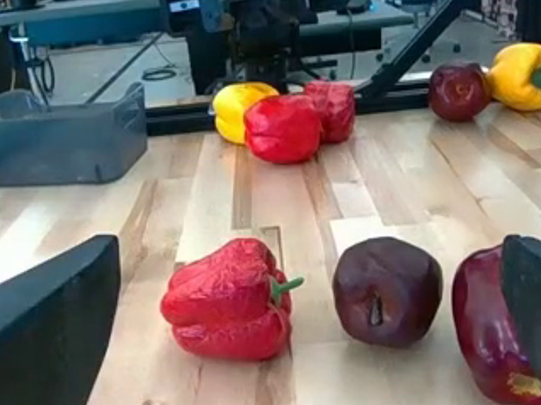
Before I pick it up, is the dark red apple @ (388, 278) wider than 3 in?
no
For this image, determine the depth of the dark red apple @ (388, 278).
approximately 30.7 cm
